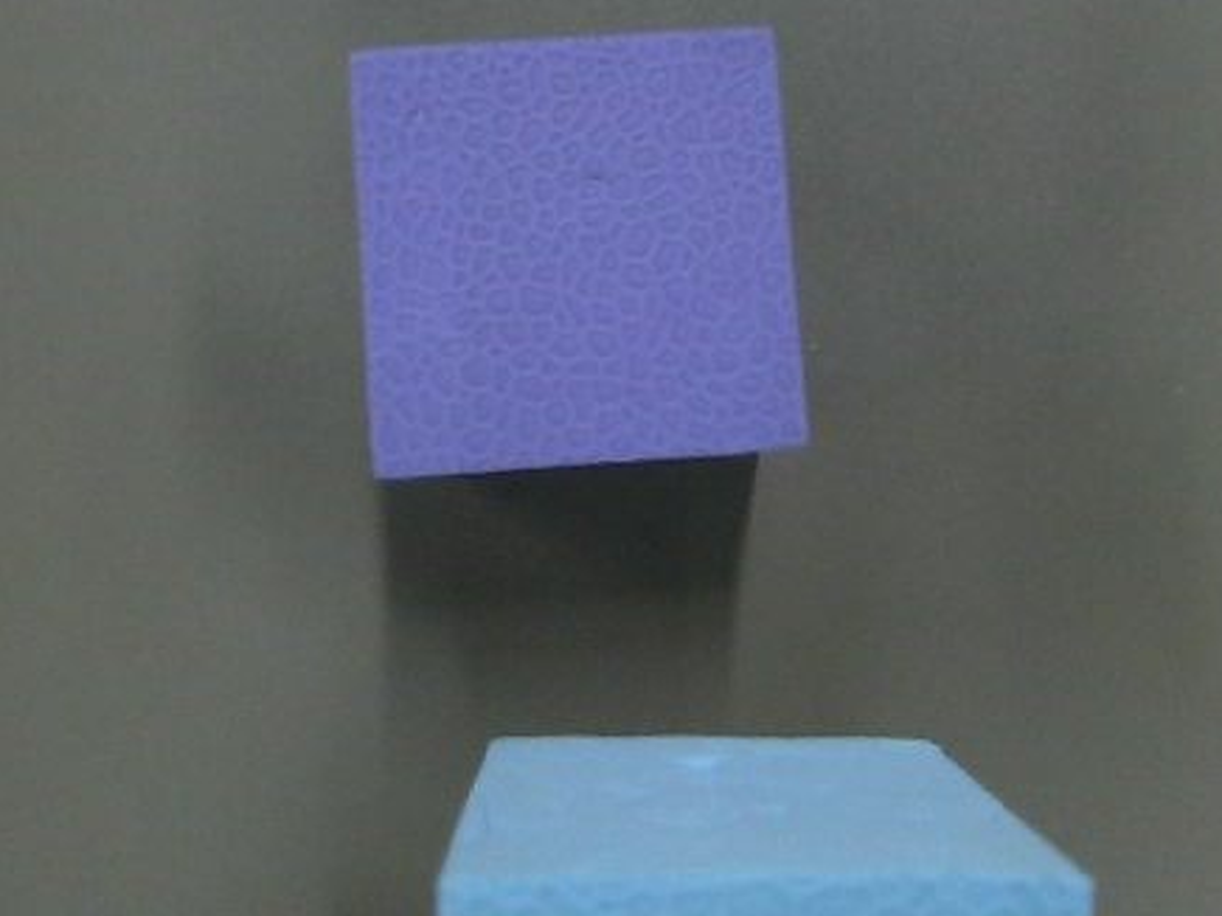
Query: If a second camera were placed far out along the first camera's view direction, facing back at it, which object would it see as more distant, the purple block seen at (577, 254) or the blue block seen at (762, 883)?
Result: The blue block.
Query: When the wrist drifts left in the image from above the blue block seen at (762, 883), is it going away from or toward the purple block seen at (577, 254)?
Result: Toward.
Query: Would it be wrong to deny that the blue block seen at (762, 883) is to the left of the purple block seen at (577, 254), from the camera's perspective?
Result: No.
